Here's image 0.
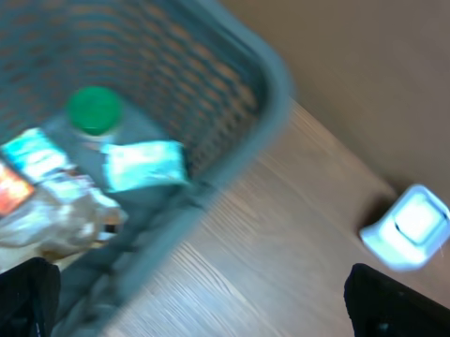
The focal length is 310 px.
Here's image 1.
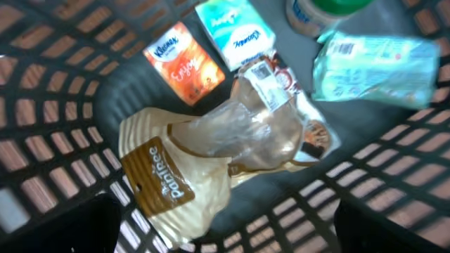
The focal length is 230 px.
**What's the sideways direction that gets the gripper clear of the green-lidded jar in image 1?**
Left

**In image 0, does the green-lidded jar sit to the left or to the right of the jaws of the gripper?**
Left

